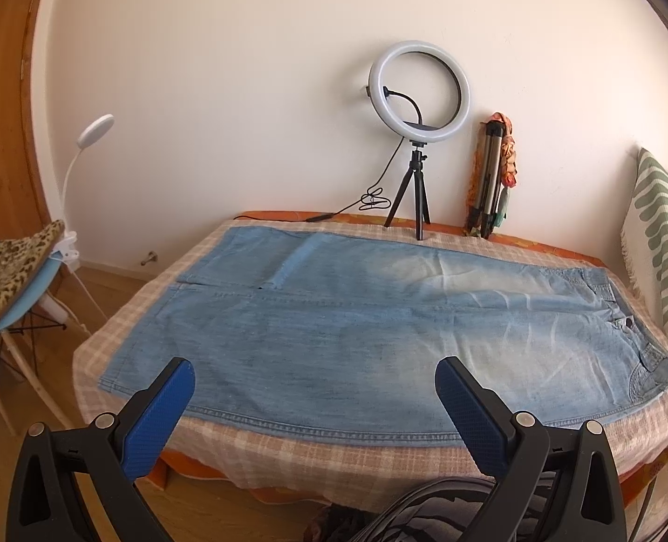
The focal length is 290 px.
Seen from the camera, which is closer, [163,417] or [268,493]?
[163,417]

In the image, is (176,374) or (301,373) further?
(301,373)

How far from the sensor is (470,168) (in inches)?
22.45

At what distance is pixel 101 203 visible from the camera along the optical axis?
0.82 metres

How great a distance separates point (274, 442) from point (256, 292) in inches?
8.65

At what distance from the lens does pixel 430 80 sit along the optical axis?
471 mm

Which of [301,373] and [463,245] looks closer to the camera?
[301,373]

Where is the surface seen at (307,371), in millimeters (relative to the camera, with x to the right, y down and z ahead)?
(-26, 101, 274)

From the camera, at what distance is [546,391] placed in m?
0.23

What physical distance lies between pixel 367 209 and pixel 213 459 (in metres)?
0.60

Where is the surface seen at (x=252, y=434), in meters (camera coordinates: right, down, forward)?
(-0.070, 0.144, 0.214)

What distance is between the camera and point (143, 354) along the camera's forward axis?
28.1cm

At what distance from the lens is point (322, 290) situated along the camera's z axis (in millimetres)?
398

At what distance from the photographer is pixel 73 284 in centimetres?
93.7

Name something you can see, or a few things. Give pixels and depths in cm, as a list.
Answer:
- counter (275,455): 20.2 cm

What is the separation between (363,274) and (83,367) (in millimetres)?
438

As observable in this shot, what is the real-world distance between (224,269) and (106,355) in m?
0.24

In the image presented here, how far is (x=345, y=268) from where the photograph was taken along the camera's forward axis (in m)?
0.45
